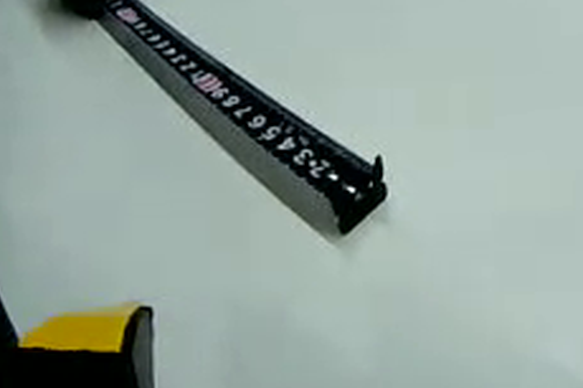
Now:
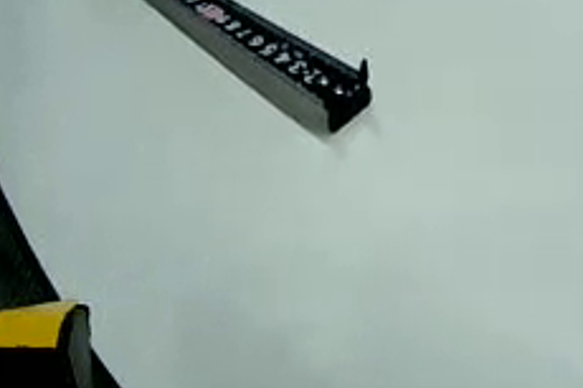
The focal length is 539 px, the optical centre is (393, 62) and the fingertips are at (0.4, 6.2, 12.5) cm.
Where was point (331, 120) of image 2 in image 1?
[342, 222]
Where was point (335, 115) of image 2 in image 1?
[347, 217]
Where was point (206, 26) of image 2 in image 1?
[202, 100]
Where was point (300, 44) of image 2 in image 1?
[306, 128]
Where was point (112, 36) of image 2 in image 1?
[104, 99]
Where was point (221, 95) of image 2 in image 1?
[220, 175]
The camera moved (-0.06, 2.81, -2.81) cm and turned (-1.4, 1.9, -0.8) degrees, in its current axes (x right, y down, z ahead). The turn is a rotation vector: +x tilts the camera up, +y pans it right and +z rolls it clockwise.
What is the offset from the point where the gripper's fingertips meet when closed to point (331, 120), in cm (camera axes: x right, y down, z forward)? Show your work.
Same point in image 1: (342, 222)
Lens distortion: small
With the camera's turn undone = (342, 222) rotated by (1.4, -1.9, 0.8) degrees = (322, 207)
Parallax in y = 207 - 120 = 87 px
Pixels from centre = 207 - 62 = 145 px
Depth = (focal length · move down - pixels from centre · move ahead) / parallax = (539 · 2.81 - 145 · (-2.81)) / 87 = (1514.59 - (-407.45)) / 87 = 1922.04 / 87 = 22.1 cm
Right of the camera = (x - centre x) · depth / focal length = (331 - 393) · 22.1 / 539 = -2.5 cm
Down from the camera = (y - centre y) · depth / focal length = (120 - 62) · 22.1 / 539 = 2.4 cm
From the fingertips = (right, down, depth) - fingertips = (-2.5, 2.4, 22.1) - (0.4, 6.2, 12.5) = (-2.9, -3.8, 9.6) cm
Between the fingers? no
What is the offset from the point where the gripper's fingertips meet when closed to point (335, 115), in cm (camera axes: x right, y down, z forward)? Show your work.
Same point in image 1: (347, 217)
Lens distortion: small
With the camera's turn undone = (347, 217) rotated by (1.4, -1.9, 0.8) degrees = (327, 203)
Parallax in y = 203 - 115 = 88 px
Pixels from centre = 203 - 62 = 141 px
Depth = (focal length · move down - pixels from centre · move ahead) / parallax = (539 · 2.81 - 141 · (-2.81)) / 88 = (1514.59 - (-396.21)) / 88 = 1910.8 / 88 = 21.7 cm
Right of the camera = (x - centre x) · depth / focal length = (335 - 393) · 21.7 / 539 = -2.3 cm
Down from the camera = (y - centre y) · depth / focal length = (115 - 62) · 21.7 / 539 = 2.1 cm
From the fingertips = (right, down, depth) - fingertips = (-2.3, 2.1, 21.7) - (0.4, 6.2, 12.5) = (-2.7, -4.1, 9.2) cm
Between the fingers? no
